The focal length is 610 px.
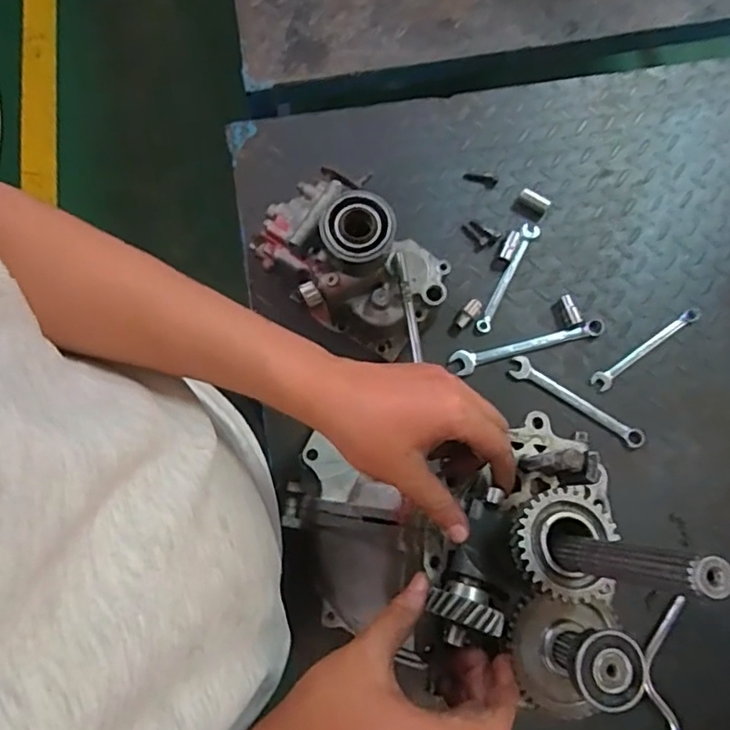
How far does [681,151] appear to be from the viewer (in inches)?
31.34

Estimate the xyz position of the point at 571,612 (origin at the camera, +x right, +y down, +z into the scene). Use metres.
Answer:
(0.125, 0.150, 0.368)

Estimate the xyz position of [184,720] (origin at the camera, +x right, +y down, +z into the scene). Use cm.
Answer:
(-7.9, 15.6, 26.5)

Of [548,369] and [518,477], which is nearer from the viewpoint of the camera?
[518,477]

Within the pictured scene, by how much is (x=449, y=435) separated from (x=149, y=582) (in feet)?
0.621

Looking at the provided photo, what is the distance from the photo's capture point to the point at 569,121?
0.801 metres

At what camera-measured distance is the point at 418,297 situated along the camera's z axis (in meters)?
0.664

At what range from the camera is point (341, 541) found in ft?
1.883

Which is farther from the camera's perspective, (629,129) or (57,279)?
(629,129)

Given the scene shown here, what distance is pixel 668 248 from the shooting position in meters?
0.774

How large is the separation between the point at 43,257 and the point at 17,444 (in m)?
0.181

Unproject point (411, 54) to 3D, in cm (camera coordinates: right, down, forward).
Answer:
(6.3, -42.1, 82.1)

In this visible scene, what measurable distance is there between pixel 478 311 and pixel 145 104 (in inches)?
50.01

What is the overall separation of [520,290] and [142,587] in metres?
0.617

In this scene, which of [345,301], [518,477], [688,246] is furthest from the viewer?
[688,246]

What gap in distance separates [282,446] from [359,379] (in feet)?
1.171

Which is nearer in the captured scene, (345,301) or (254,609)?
(254,609)

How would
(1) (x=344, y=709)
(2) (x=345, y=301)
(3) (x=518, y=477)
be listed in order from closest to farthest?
1. (1) (x=344, y=709)
2. (3) (x=518, y=477)
3. (2) (x=345, y=301)

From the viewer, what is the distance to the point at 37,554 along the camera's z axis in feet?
0.658

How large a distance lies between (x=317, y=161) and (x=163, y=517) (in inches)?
24.25

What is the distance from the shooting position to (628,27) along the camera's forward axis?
2.685 feet

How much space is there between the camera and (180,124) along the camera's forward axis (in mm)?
1577

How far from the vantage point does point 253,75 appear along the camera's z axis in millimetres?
811
